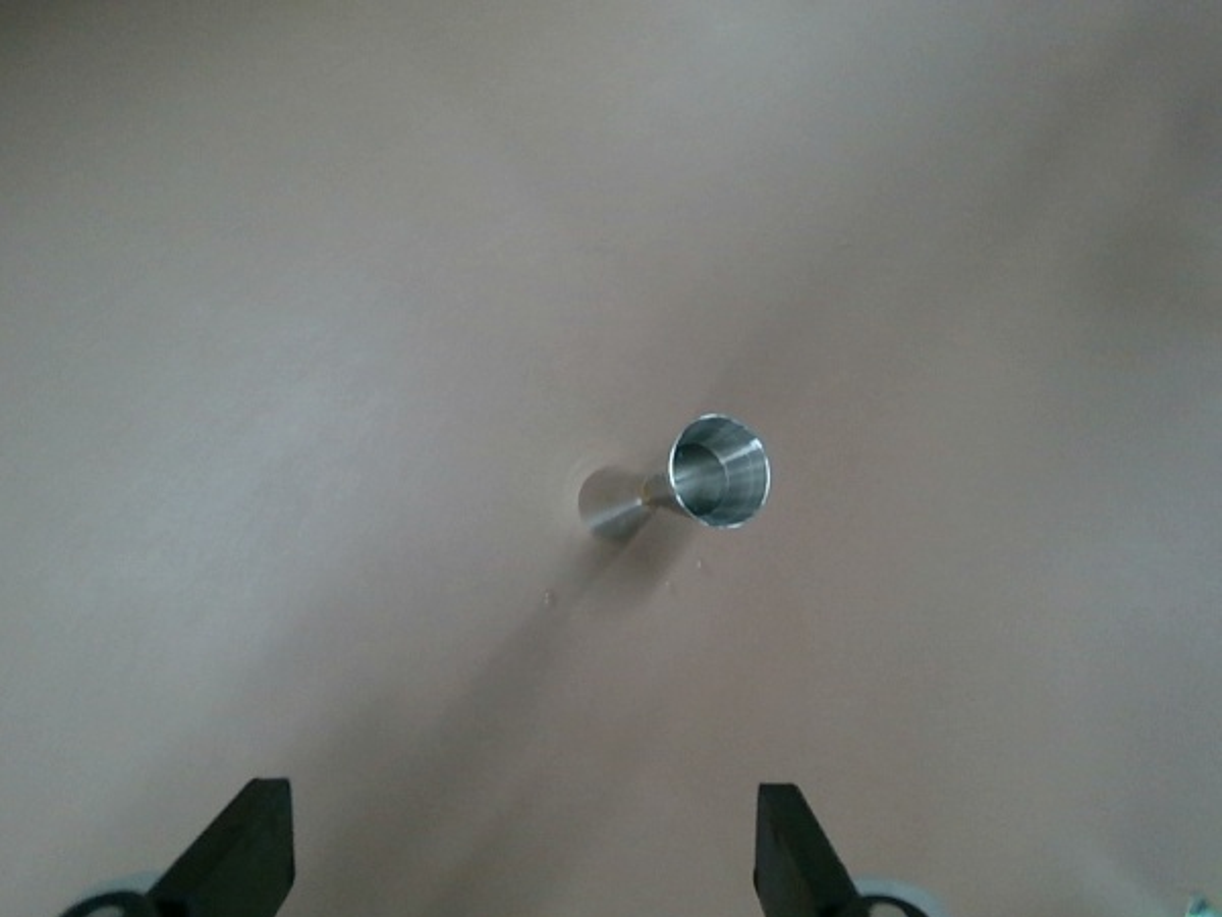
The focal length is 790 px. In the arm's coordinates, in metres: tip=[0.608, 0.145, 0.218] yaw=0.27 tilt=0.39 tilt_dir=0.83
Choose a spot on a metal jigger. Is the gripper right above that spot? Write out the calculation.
Metal jigger: pixel (721, 449)
Where the gripper would land: (401, 682)
Offset right in the image ~ 0.130 m
Offset up in the image ~ 0.104 m
Image right, in the arm's axes = (cos(yaw), sin(yaw)) = (cos(0.27), sin(0.27)) = (0.964, 0.267)
Image up, in the arm's axes = (-sin(yaw), cos(yaw)) = (-0.267, 0.964)
Move = offset right * image right + offset up * image up = 0.130 * (0.964, 0.267) + 0.104 * (-0.267, 0.964) = (0.098, 0.135) m
New position = tip + move = (0.608, 0.145) + (0.098, 0.135) = (0.706, 0.280) m
Length of the move = sqrt(0.098**2 + 0.135**2) = 0.167 m
Lined up (within 0.02 m)? 0.167 >= 0.02, so no
